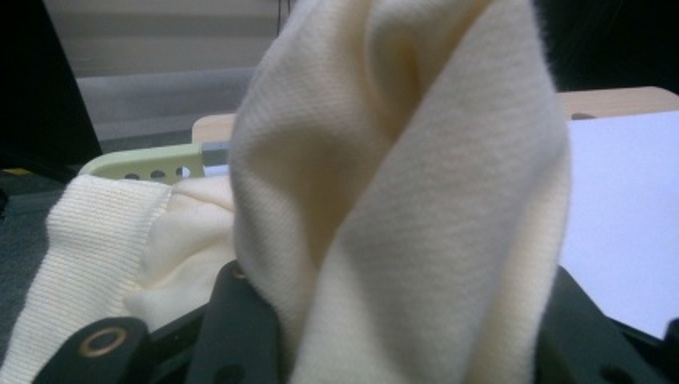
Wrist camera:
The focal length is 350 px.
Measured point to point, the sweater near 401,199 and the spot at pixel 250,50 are 138 cm apart.
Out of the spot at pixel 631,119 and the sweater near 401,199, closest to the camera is the sweater near 401,199.
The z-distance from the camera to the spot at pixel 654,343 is 6 cm.
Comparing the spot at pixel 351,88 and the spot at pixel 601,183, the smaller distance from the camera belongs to the spot at pixel 351,88.
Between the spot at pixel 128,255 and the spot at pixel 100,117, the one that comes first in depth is the spot at pixel 128,255.
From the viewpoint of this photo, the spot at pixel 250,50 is 128 cm away.
